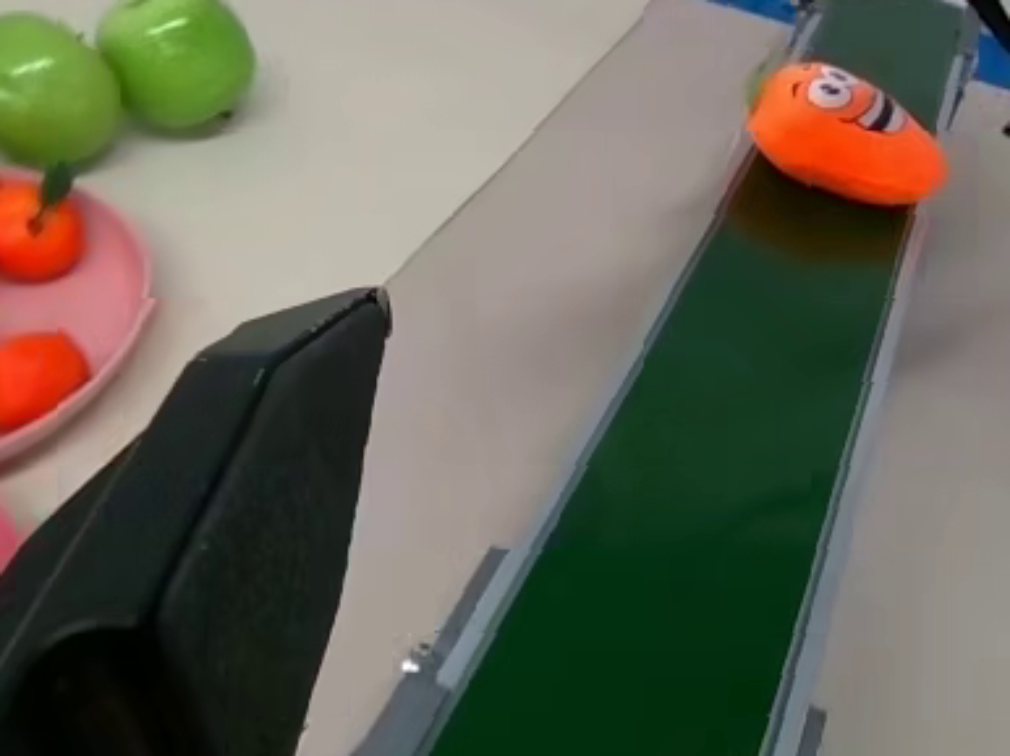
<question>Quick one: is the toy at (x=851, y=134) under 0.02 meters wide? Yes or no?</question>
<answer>No</answer>
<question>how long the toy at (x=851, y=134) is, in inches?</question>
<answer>Roughly 3.4 inches</answer>
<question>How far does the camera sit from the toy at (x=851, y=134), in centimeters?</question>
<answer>Roughly 42.1 centimeters</answer>
